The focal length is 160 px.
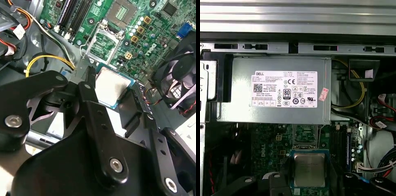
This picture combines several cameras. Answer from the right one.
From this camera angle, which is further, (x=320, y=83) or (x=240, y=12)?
(x=240, y=12)

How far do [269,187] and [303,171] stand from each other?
66mm

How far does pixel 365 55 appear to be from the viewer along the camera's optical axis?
181mm

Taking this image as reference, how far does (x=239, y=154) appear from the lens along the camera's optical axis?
0.251 meters

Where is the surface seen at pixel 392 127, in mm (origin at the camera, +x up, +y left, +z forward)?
(-44, -143, 239)

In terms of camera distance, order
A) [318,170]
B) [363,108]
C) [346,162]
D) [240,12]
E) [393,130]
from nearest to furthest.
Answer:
[318,170] → [393,130] → [346,162] → [363,108] → [240,12]

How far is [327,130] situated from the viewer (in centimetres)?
32.6

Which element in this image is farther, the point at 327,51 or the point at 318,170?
the point at 327,51

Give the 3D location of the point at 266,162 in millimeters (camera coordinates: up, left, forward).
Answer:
(-130, 64, 326)

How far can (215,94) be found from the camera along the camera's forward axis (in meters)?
0.180

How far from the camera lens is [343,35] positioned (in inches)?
6.97

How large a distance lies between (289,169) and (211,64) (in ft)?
0.458

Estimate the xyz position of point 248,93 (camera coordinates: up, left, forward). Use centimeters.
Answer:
(0.5, 5.8, 19.0)

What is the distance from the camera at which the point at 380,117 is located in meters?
0.282

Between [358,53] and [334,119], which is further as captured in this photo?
[334,119]

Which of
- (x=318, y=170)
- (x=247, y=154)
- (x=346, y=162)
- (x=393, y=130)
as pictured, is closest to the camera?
(x=318, y=170)

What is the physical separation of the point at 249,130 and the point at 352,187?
9.78 inches

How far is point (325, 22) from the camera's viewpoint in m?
0.352

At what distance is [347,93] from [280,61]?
0.638 feet

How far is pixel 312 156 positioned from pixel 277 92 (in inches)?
3.17

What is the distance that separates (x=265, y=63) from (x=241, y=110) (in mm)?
62

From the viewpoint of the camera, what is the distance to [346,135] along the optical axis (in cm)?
31.4

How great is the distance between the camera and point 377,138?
0.336 meters
